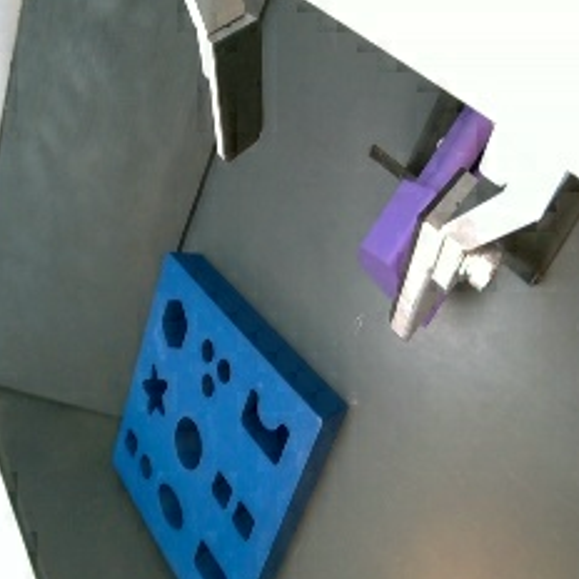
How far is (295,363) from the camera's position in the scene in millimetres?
380

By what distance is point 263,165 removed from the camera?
0.420m

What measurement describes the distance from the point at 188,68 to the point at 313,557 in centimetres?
40.3

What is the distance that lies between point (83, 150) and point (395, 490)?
1.370 feet

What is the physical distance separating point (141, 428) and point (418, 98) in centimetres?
39.9

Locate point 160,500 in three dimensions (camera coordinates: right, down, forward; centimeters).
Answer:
(-14.8, 18.3, 44.7)

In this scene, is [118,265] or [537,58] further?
[118,265]

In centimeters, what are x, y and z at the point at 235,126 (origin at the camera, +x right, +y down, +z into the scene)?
(-2.2, -5.0, 16.0)

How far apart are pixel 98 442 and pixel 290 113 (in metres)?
0.416

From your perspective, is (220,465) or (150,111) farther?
(150,111)

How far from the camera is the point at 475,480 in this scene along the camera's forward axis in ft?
0.995

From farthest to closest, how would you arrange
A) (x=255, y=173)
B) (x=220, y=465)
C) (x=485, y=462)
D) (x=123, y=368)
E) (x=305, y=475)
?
(x=123, y=368)
(x=255, y=173)
(x=220, y=465)
(x=305, y=475)
(x=485, y=462)

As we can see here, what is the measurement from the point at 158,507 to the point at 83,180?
294 millimetres

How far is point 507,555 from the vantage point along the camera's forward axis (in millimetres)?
291

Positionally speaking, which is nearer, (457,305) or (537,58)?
(537,58)

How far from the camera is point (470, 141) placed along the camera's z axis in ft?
0.738

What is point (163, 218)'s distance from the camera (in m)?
0.473

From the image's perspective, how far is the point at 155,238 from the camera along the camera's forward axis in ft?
1.577

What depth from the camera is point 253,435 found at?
1.211 ft

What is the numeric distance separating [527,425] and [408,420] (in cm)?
8.9

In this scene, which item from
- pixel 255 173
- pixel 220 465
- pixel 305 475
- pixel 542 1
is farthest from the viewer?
pixel 255 173

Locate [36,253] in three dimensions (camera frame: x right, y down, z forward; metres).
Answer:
(-0.305, -0.033, 0.466)

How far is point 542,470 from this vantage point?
278 mm
